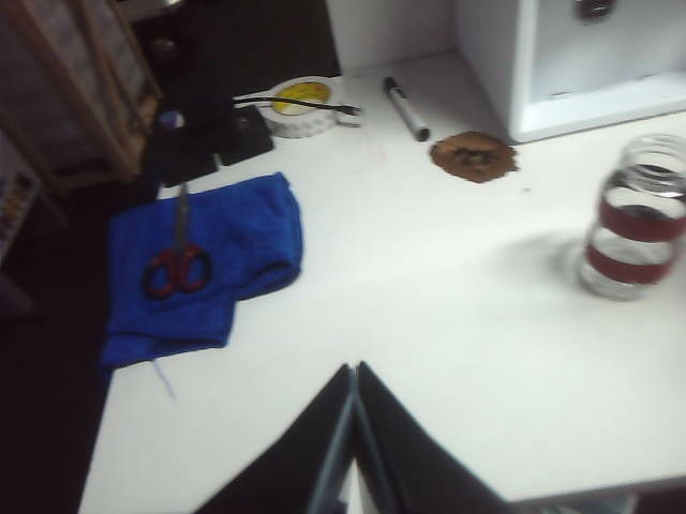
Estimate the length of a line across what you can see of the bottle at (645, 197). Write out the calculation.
True span ≈ 13.1 cm
Edges: (618, 299), (663, 135)
Apparent span = √((663 − 618)² + (299 − 135)²) = 170 px
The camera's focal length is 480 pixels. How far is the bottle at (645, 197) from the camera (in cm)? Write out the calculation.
Distance = focal length × true span / apparent span = 480 × 13.1 / 170 = 37.0 cm
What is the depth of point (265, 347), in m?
0.44
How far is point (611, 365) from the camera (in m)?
0.37
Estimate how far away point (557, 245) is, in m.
0.46
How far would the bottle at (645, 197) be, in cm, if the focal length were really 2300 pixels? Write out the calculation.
Distance = focal length × true span / apparent span = 2300 × 13.1 / 170 = 177.2 cm
